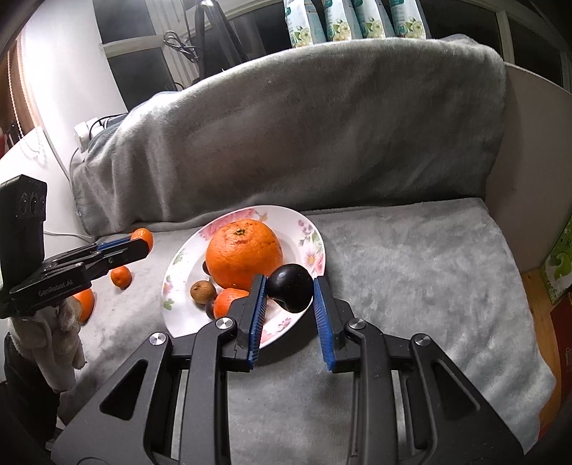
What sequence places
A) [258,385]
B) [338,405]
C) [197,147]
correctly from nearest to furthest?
[338,405], [258,385], [197,147]

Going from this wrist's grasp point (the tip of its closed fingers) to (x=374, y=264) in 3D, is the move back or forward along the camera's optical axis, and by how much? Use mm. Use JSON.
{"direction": "forward", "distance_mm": 66}

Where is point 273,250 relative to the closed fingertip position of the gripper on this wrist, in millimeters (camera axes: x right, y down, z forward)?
(-13, -14, 64)

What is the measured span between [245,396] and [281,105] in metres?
0.265

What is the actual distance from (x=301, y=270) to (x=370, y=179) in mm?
165

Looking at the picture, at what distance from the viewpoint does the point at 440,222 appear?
0.655ft

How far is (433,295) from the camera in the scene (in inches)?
5.96

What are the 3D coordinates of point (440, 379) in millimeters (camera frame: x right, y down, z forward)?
(52, 52, 47)

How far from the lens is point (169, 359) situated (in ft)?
0.196

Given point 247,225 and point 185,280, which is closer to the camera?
point 247,225

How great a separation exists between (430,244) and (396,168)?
0.090 m

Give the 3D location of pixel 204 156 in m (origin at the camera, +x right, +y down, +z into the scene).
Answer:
(-0.102, -0.086, 0.248)

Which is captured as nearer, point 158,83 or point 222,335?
point 222,335

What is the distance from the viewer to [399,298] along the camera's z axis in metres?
0.163

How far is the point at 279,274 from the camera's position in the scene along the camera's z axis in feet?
0.378

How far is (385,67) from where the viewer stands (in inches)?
5.84

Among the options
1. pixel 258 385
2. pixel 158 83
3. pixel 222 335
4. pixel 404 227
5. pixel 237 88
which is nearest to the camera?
pixel 222 335

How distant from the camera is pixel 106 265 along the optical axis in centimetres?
13.2

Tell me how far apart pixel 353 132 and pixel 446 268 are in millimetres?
161

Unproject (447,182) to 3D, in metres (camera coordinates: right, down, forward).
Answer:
(0.189, -0.051, 0.206)

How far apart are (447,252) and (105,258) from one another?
12.03 inches

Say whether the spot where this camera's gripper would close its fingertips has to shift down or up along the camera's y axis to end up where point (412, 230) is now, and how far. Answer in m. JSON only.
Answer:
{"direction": "up", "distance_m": 0.031}

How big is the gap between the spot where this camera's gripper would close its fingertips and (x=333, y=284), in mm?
79

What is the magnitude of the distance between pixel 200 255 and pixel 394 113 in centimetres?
26.6

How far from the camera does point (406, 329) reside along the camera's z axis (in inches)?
5.56

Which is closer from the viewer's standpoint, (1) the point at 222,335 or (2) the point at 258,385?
(1) the point at 222,335

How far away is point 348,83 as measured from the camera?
170 mm
